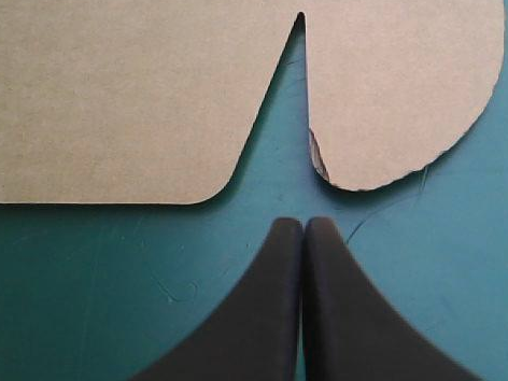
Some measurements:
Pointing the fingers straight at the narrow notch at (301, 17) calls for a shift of 0 centimetres to the right and 3 centimetres up.
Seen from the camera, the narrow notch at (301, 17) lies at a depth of 26 centimetres.
